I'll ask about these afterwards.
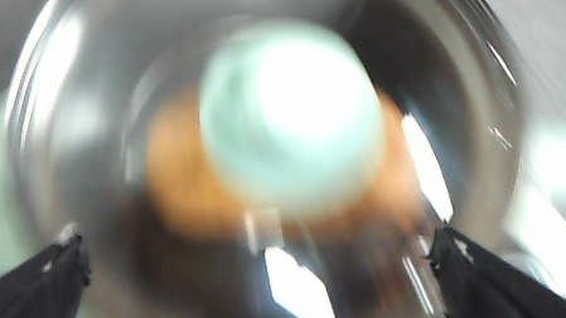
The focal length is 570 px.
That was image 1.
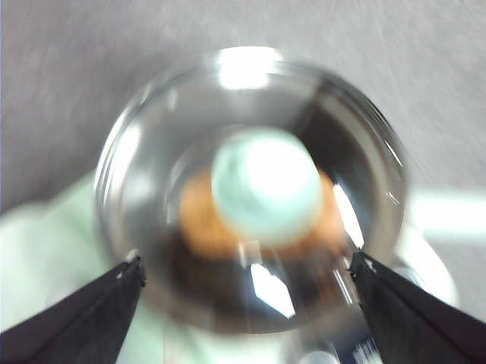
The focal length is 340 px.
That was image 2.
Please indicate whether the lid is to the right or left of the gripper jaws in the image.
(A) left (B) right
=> (B) right
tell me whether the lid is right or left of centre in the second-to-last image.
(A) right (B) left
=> (A) right
